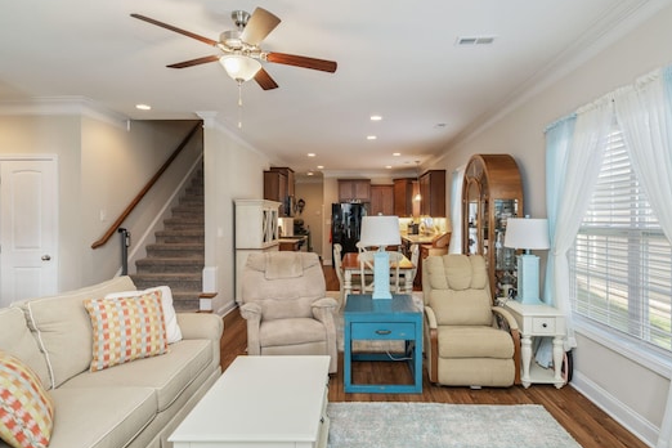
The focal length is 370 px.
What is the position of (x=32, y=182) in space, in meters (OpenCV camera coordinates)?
(-3.55, -0.49, 4.51)

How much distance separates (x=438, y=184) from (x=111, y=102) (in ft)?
18.2

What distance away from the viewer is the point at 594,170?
2648 mm

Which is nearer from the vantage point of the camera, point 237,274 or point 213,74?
point 213,74

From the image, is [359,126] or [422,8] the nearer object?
[422,8]

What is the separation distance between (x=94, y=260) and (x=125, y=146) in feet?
5.47

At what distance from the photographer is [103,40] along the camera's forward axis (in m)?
2.82

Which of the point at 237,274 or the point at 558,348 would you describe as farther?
the point at 237,274

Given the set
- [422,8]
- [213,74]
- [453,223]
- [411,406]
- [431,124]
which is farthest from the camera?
[453,223]

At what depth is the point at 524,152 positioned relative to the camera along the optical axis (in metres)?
3.84

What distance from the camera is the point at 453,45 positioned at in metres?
2.79

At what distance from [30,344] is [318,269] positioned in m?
2.21

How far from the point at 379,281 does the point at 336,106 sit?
219 centimetres

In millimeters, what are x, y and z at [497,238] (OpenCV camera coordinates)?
(1725, 157, 3882)

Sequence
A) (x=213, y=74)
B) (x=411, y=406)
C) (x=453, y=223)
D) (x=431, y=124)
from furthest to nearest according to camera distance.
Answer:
(x=453, y=223)
(x=431, y=124)
(x=213, y=74)
(x=411, y=406)

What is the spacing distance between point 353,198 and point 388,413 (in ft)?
25.8

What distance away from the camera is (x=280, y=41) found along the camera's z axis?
9.11ft

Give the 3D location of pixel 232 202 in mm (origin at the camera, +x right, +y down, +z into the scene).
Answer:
(-1590, -330, 5809)

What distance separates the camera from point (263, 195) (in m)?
7.65

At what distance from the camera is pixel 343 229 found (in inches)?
385

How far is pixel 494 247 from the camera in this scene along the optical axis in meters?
3.89

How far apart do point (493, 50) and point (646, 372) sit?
2468 millimetres

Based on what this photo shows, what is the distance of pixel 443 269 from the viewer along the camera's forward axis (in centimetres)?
344
